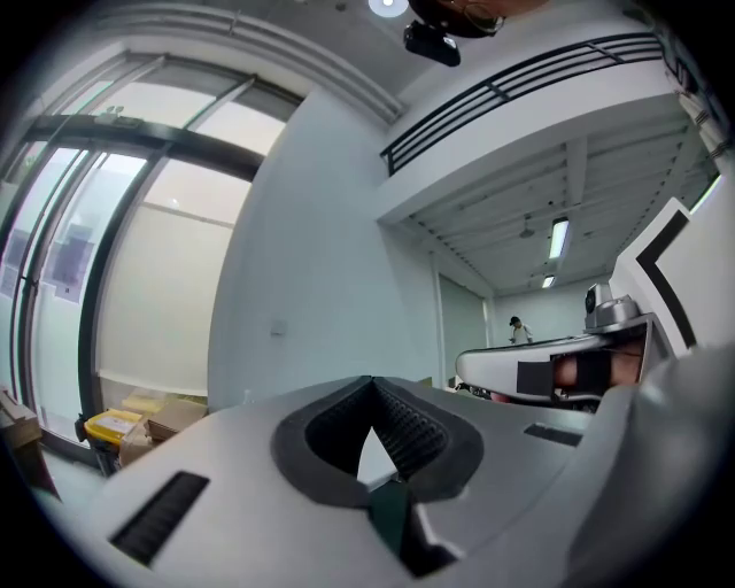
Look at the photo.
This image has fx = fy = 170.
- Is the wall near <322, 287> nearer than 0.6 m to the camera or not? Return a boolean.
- false
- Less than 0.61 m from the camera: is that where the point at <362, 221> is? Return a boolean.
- false
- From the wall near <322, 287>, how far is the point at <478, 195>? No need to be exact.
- 1.8 m
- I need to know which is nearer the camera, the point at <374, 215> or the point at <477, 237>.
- the point at <374, 215>
